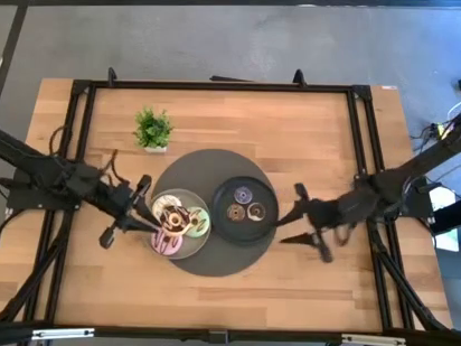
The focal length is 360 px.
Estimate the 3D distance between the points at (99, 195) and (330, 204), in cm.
50.8
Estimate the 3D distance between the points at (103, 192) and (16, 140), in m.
0.213
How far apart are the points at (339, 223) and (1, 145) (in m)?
0.735
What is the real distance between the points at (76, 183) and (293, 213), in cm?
47.7
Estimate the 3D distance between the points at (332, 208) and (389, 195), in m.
0.118
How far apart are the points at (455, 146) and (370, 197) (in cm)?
20.5
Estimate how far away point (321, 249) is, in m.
0.745
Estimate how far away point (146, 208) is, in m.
0.801
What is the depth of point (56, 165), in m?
0.788
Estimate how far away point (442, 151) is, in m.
0.715
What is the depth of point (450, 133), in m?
0.715
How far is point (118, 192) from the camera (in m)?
0.736
